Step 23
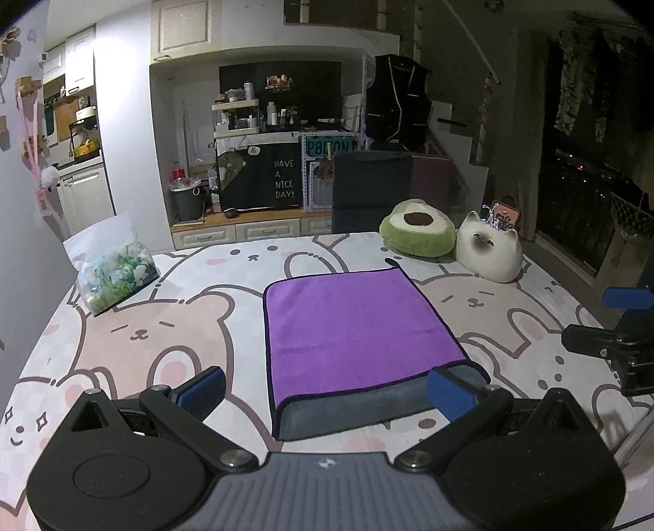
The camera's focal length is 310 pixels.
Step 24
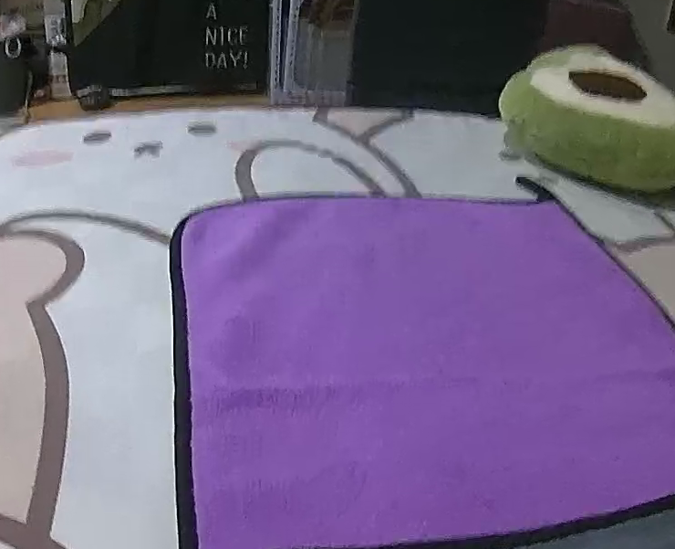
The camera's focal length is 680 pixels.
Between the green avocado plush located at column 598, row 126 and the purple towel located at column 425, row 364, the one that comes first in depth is the purple towel.
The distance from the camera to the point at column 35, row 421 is 0.27 meters.
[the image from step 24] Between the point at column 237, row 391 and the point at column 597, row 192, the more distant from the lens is the point at column 597, row 192.
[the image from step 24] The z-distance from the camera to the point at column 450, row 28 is 1.20 meters.
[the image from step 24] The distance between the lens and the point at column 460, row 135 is 0.61 meters.
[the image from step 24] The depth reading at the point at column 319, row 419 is 0.28 meters.
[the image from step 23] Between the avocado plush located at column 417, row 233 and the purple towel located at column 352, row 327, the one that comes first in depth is the purple towel.
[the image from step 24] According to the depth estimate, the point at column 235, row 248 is 0.39 meters from the camera.
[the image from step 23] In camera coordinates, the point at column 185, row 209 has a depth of 2.04 meters.
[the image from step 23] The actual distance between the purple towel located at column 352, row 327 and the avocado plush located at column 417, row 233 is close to 0.28 meters.
